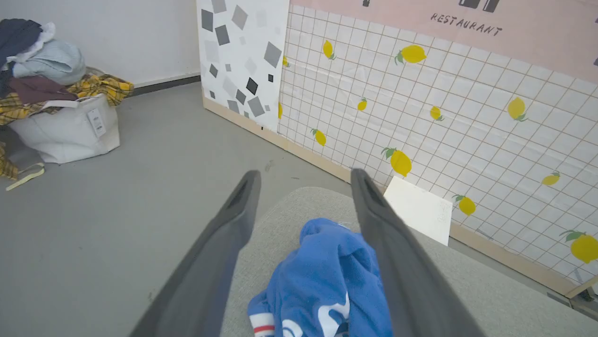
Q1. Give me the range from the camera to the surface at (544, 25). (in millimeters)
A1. About 493 mm from the camera.

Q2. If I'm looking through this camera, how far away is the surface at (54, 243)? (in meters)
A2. I'd estimate 0.652 m.

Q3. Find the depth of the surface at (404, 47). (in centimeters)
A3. Depth: 67.2 cm.

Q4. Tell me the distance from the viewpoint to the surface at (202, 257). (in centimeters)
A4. Roughly 6.6 cm from the viewpoint.

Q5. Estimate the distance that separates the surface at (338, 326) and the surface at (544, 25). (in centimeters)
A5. About 77.7 cm, straight-line.

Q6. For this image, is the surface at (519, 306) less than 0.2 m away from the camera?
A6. Nope

